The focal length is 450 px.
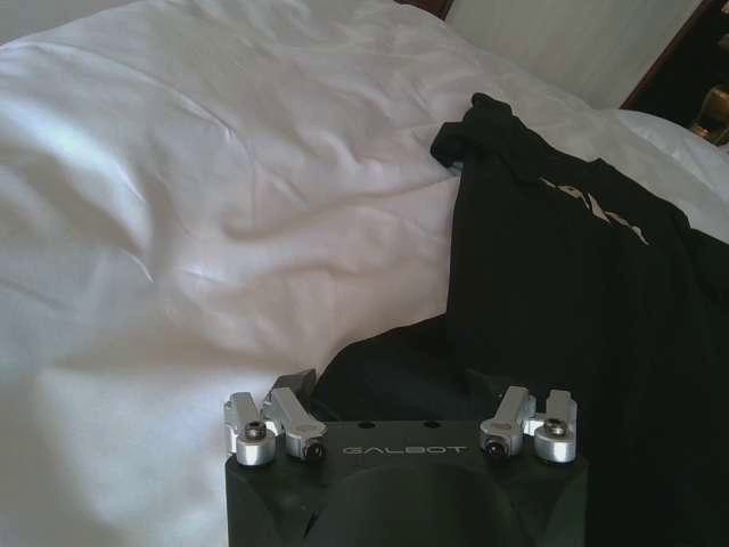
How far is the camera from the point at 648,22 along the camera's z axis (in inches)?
119.20

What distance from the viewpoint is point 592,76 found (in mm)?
3255

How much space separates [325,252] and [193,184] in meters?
0.087

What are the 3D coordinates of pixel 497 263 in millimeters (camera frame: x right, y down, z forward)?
(98, -12, 336)

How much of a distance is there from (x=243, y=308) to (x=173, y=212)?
0.066m

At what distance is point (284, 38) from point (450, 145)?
0.860 ft

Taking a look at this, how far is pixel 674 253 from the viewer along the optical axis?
56.5 centimetres

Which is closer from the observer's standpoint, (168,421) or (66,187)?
(168,421)

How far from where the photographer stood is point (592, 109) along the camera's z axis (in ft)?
4.671

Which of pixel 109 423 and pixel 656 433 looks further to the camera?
pixel 656 433

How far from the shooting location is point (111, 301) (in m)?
0.195

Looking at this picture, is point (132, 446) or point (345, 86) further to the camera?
point (345, 86)

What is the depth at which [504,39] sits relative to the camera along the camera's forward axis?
3.160 meters

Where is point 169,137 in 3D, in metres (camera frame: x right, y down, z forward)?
(-0.113, -0.082, 0.258)

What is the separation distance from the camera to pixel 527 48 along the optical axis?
3178 mm

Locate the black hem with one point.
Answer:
(388, 360)

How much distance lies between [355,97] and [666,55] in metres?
3.536

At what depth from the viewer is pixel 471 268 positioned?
318 mm
